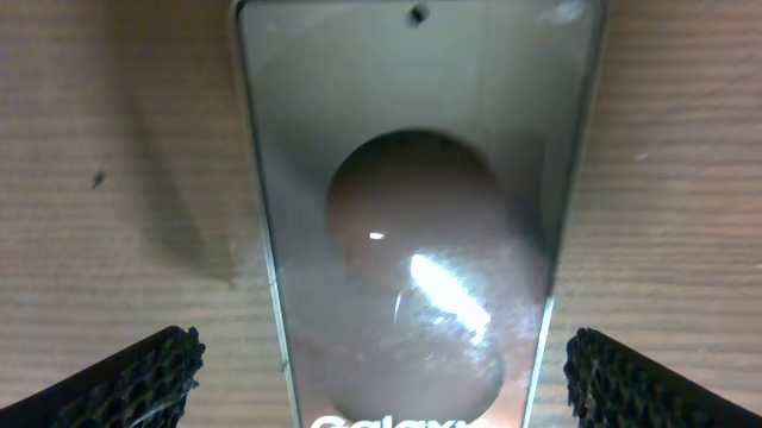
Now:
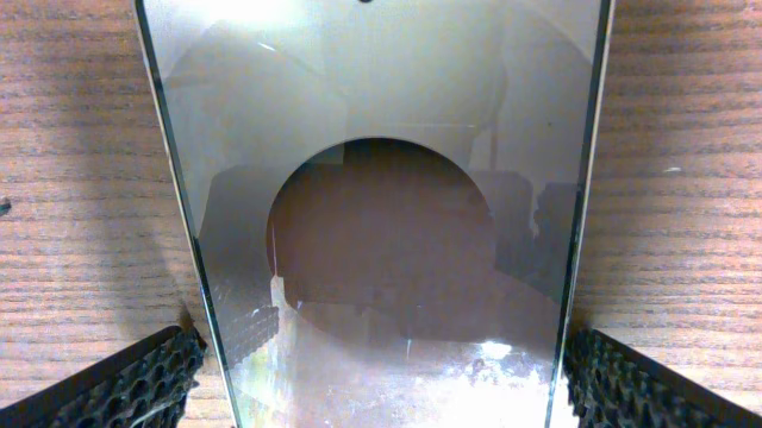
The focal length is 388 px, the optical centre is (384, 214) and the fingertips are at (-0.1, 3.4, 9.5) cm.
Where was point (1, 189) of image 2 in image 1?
[96, 164]
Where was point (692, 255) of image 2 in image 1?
[652, 224]
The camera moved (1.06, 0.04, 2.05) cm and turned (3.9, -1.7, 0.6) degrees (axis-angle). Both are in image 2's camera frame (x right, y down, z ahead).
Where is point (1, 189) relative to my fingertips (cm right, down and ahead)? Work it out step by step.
Same point in image 1: (96, 164)
Lens distortion: small
With the camera's turn undone = (96, 164) rotated by (-3.9, 1.7, -0.6) degrees = (115, 194)
Shift in x = 115 - 1 = 114 px
Pixels from centre = 115 - 384 = -269 px
Depth = (focal length * move right - pixels from centre * move ahead) / shift = (388 * 1.06 - (-269) * 2.05) / 114 = (411.28 - (-551.45)) / 114 = 962.73 / 114 = 8.4 cm
Right of the camera = (x - centre x) * depth / focal length = (1 - 384) * 8.4 / 388 = -8.3 cm
Down from the camera = (y - centre y) * depth / focal length = (189 - 214) * 8.4 / 388 = -0.5 cm
From the fingertips = (right, down, depth) - fingertips = (-8.3, -0.5, 8.4) - (-0.1, 3.4, 9.5) = (-8.2, -3.9, -1.1) cm
Between the fingers? no
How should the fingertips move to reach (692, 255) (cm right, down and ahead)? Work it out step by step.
Same point in image 1: (652, 224)
Lens distortion: small
With the camera's turn undone = (652, 224) rotated by (-3.9, 1.7, -0.6) degrees = (671, 248)
Shift in x = 671 - 692 = -21 px
Pixels from centre = 671 - 384 = 287 px
Depth = (focal length * move right - pixels from centre * move ahead) / shift = (388 * 1.06 - 287 * 2.05) / (-21) = (411.28 - 588.35) / (-21) = -177.07 / (-21) = 8.4 cm
Right of the camera = (x - centre x) * depth / focal length = (692 - 384) * 8.4 / 388 = 6.7 cm
Down from the camera = (y - centre y) * depth / focal length = (255 - 214) * 8.4 / 388 = 0.9 cm
From the fingertips = (right, down, depth) - fingertips = (6.7, 0.9, 8.4) - (-0.1, 3.4, 9.5) = (6.8, -2.5, -1.1) cm
Between the fingers? no
